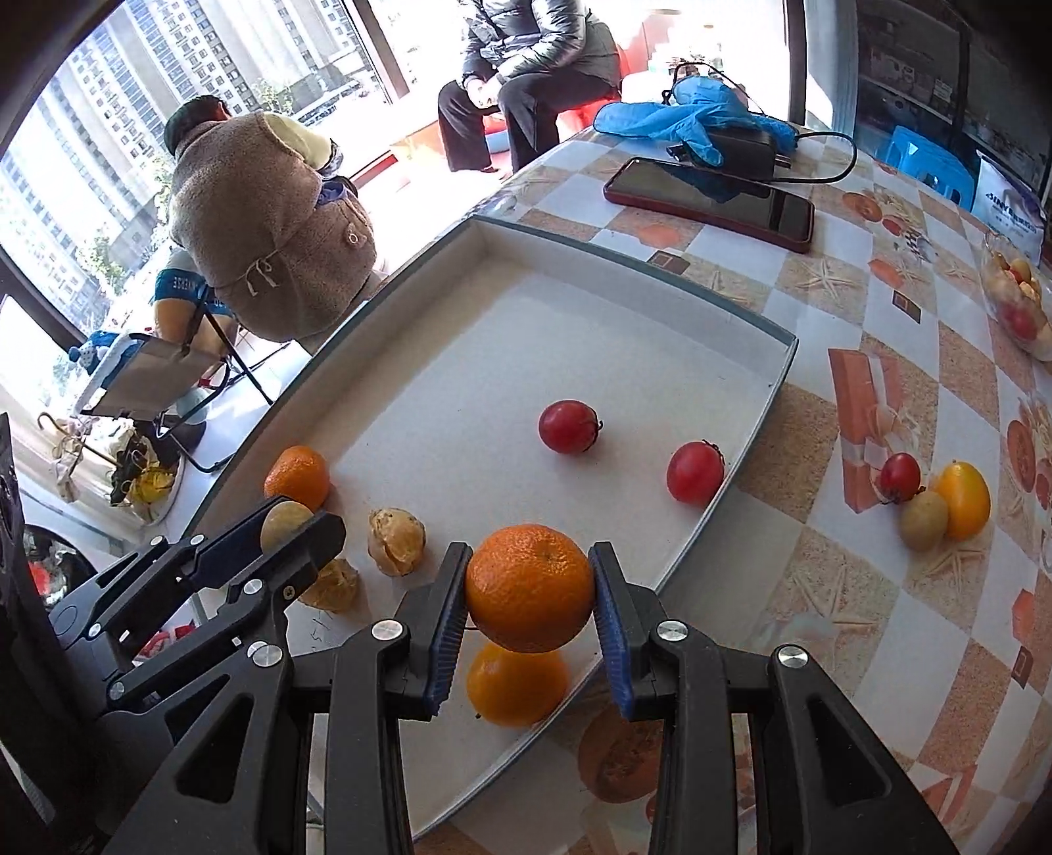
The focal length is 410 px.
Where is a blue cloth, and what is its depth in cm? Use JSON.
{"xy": [651, 123], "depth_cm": 26.9}
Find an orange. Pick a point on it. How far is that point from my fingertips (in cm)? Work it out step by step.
Where the fingertips would meet: at (533, 560), depth ≈ 12.9 cm
Orange: at (527, 586), depth ≈ 9.2 cm
Forward = object depth - fingertip depth = 9.2 - 12.9 = -3.7 cm
Right of the fingertips ≈ -0.2 cm
Down from the fingertips ≈ -0.4 cm
Distance = sqrt(forward^2 + right^2 + down^2) = sqrt((-3.7)^2 + (-0.2)^2 + (-0.4)^2) = 3.7 cm
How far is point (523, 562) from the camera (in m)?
0.095
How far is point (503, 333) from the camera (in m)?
0.220
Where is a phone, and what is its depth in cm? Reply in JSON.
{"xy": [761, 212], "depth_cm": 22.0}
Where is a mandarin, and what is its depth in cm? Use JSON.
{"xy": [297, 476], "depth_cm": 17.3}
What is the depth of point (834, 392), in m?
0.162
